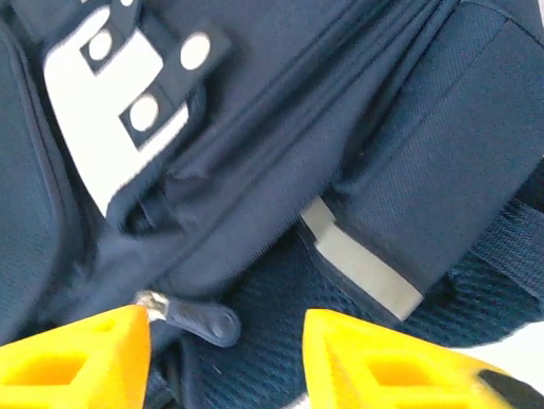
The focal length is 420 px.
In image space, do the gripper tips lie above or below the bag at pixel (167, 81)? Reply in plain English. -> In the camera image, the gripper tips are below the bag at pixel (167, 81).
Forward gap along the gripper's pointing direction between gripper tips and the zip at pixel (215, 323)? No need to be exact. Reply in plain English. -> 4 cm more.
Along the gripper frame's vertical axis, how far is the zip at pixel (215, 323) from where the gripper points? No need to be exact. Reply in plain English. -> Go 4 cm down.
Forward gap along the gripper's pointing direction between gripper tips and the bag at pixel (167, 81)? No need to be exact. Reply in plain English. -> 10 cm more.
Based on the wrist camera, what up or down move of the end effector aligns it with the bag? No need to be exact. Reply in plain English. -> Approximately 3 cm up.
